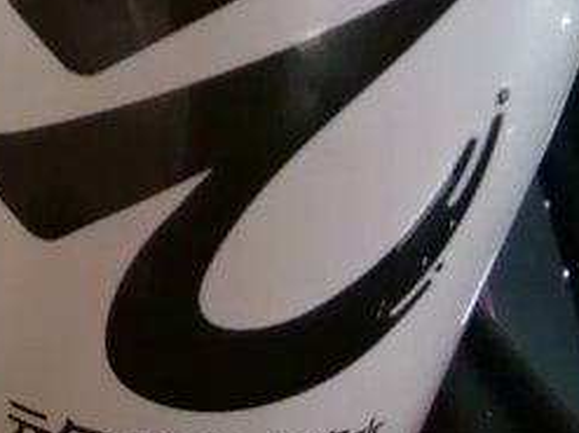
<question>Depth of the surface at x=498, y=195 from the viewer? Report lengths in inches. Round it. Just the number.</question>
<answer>3</answer>
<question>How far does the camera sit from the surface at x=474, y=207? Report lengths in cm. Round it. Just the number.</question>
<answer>7</answer>
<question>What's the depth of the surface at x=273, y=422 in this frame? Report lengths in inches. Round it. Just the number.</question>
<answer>3</answer>
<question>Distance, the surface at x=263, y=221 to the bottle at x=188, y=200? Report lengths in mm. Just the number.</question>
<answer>6</answer>
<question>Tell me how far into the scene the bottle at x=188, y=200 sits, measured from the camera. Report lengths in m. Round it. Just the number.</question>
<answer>0.06</answer>
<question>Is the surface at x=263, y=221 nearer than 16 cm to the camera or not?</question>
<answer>yep</answer>
